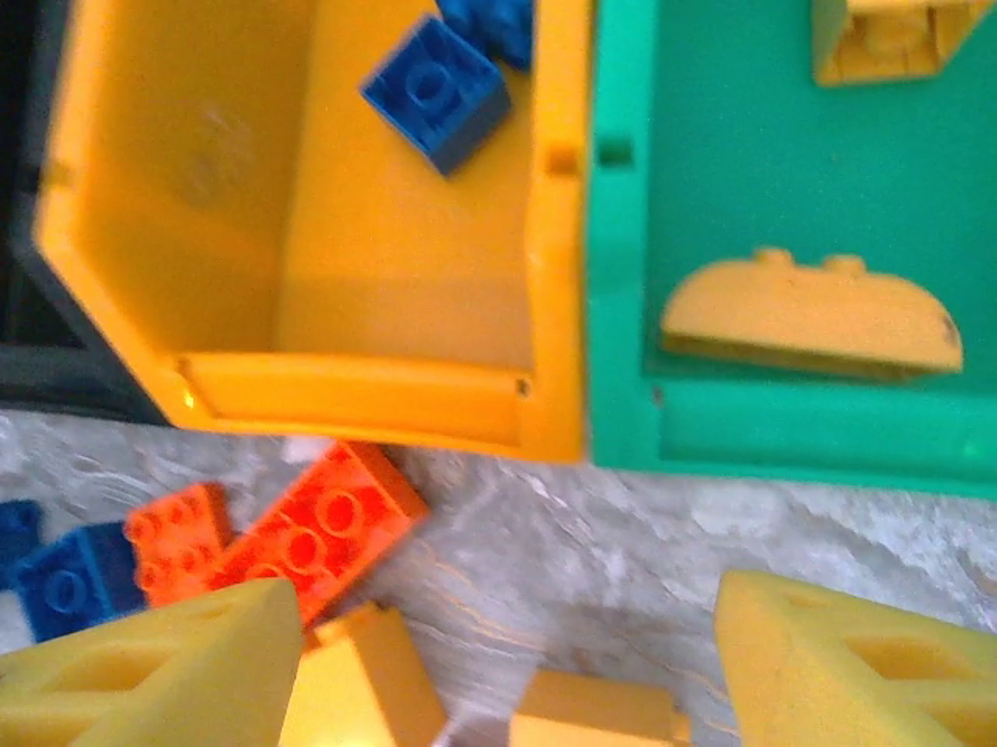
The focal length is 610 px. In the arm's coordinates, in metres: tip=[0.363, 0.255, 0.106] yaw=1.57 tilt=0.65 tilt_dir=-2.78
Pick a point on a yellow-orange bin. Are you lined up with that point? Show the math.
Yellow-orange bin: pixel (282, 271)
Going straight down, the gripper lands at: (585, 540)
Error right in the image ≈ -0.096 m
Error up in the image ≈ 0.089 m
Image right, in the arm's axes = (cos(yaw), sin(yaw)) = (cos(1.57), sin(1.57)) = (0.001, 1.000)
Image up, in the arm's axes = (-sin(yaw), cos(yaw)) = (-1.000, 0.001)
Move = error right × image right + error up × image up = -0.096 × (0.001, 1.000) + 0.089 × (-1.000, 0.001) = (-0.089, -0.096) m
Target = tip + move = (0.363, 0.255) + (-0.089, -0.096) = (0.274, 0.159) m
Distance to move = √((-0.089)² + (-0.096)²) = 0.131 m
Lined up (within 0.02 m)? 0.131 ≥ 0.02, so no
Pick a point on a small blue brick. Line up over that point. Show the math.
Small blue brick: pixel (441, 92)
Going straight down, the gripper lands at: (585, 540)
Error right in the image ≈ -0.031 m
Error up in the image ≈ 0.129 m
Image right, in the arm's axes = (cos(yaw), sin(yaw)) = (cos(1.57), sin(1.57)) = (0.001, 1.000)
Image up, in the arm's axes = (-sin(yaw), cos(yaw)) = (-1.000, 0.001)
Move = error right × image right + error up × image up = -0.031 × (0.001, 1.000) + 0.129 × (-1.000, 0.001) = (-0.129, -0.031) m
Target = tip + move = (0.363, 0.255) + (-0.129, -0.031) = (0.234, 0.224) m
Distance to move = √((-0.129)² + (-0.031)²) = 0.133 m
Already lined up (within 0.02 m)? 0.133 ≥ 0.02, so no
